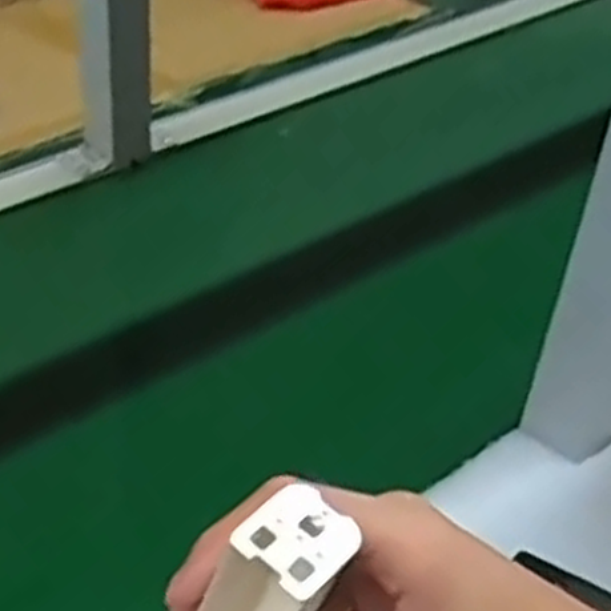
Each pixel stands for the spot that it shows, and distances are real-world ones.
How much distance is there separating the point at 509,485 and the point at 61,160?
445mm

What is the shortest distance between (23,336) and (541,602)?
56.2 centimetres

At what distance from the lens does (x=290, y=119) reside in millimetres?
948

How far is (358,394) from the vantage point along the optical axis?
3.036 feet

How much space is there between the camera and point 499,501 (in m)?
0.612

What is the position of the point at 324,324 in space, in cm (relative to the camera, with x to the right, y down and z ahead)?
(1.5, 1.7, 91.2)

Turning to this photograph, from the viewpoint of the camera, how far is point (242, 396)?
2.974ft

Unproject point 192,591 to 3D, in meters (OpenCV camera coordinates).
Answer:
(-0.033, 0.083, 0.301)

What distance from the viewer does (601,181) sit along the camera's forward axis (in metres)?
0.545

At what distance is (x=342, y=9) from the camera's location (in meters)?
1.163

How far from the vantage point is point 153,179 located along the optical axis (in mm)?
892

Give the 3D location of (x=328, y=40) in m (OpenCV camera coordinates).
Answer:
(0.022, -0.277, 1.174)

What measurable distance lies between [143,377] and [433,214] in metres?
0.269

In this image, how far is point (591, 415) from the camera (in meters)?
0.605

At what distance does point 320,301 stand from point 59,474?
0.267 metres

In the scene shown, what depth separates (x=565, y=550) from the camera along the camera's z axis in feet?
1.957

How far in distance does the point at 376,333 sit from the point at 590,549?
0.351 metres

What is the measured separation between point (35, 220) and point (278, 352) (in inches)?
9.07
